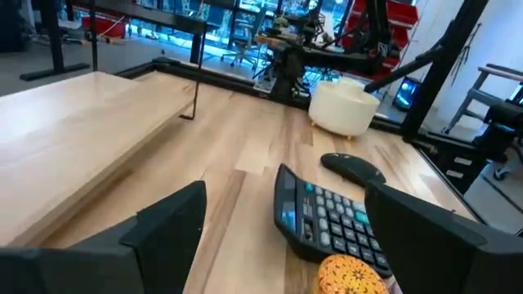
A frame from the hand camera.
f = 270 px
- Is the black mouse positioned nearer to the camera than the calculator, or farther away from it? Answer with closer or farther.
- farther
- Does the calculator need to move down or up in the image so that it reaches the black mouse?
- up
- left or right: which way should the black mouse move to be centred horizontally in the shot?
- left
